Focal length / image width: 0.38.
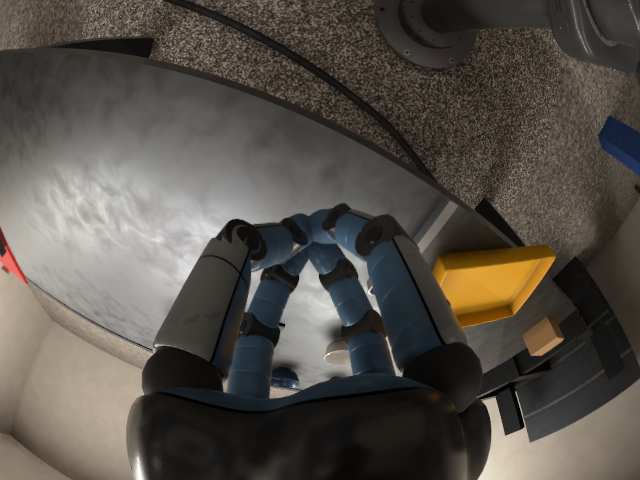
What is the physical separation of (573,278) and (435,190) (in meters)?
2.955

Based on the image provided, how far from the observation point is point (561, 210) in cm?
128.2

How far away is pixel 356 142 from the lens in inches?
10.36

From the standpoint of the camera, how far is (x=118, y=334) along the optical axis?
2.142 feet

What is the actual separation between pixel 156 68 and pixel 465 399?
13.90 inches

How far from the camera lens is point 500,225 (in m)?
1.090

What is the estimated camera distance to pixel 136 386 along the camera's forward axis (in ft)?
11.571

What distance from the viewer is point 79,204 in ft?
0.974

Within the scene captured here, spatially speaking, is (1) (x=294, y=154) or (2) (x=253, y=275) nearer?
(1) (x=294, y=154)

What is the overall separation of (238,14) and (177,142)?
937 mm

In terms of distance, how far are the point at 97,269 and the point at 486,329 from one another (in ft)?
3.567

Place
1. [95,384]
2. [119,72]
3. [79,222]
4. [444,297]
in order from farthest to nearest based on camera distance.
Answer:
[95,384]
[79,222]
[119,72]
[444,297]

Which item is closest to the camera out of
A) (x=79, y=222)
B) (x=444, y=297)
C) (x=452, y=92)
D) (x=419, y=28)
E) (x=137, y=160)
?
(x=444, y=297)

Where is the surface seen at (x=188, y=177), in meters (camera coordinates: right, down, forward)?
(-0.175, -0.083, 0.286)

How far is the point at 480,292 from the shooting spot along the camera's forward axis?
450 mm

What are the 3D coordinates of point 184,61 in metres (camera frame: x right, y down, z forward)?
(-0.618, -0.813, 0.778)

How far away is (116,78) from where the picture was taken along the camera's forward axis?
18.2 cm

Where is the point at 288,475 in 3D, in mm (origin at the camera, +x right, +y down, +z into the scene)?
(-4, 28, 19)

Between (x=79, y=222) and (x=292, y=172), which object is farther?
(x=79, y=222)

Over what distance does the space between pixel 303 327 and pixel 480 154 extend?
49.78 inches

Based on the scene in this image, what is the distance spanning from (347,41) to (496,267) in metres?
0.987

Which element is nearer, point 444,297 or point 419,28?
point 444,297

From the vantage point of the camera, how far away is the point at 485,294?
0.457 metres
